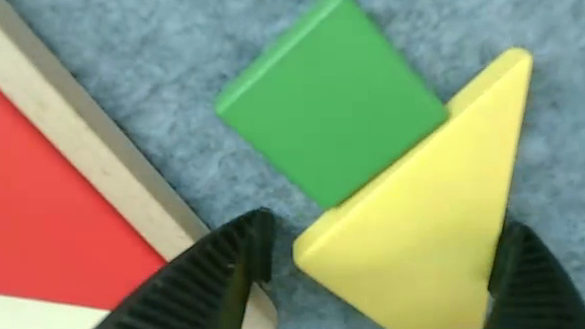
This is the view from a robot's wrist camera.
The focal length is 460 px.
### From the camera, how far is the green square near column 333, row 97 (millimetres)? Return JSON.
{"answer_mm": 91}

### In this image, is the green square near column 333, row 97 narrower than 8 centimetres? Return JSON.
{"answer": true}

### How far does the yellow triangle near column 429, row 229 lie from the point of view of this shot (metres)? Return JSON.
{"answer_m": 0.105}

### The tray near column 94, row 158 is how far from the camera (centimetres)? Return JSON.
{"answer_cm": 9.8}

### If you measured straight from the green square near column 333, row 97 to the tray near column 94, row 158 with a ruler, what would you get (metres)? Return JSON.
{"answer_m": 0.053}

